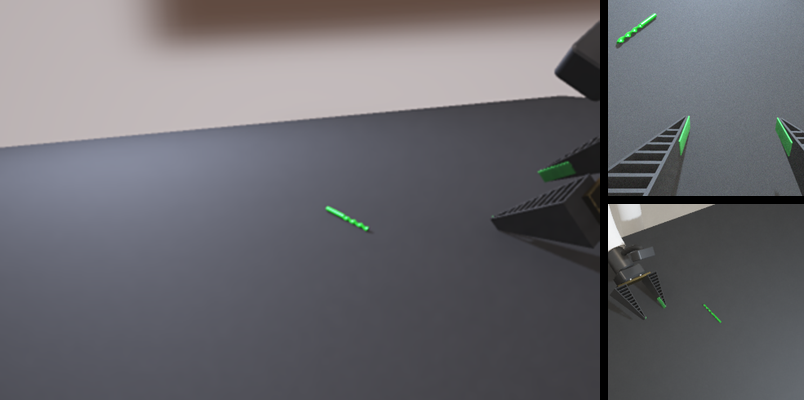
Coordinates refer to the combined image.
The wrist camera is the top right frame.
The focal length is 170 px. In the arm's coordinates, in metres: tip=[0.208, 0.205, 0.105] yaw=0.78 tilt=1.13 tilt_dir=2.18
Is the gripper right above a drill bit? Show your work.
Drill bit: pixel (636, 28)
Spot straight below the gripper: (724, 132)
Offset right in the image ≈ -0.104 m
Offset up in the image ≈ 0.098 m
Image right, in the arm's axes = (cos(yaw), sin(yaw)) = (cos(0.78), sin(0.78)) = (0.711, 0.703)
Image up, in the arm's axes = (-sin(yaw), cos(yaw)) = (-0.703, 0.711)
Move = offset right * image right + offset up * image up = -0.104 * (0.711, 0.703) + 0.098 * (-0.703, 0.711) = (-0.143, -0.003) m
Target = tip + move = (0.208, 0.205) + (-0.143, -0.003) = (0.065, 0.202) m
Distance to move = sqrt((-0.143)^2 + (-0.003)^2) = 0.143 m
Lined up (within 0.02 m)? 0.143 >= 0.02, so no
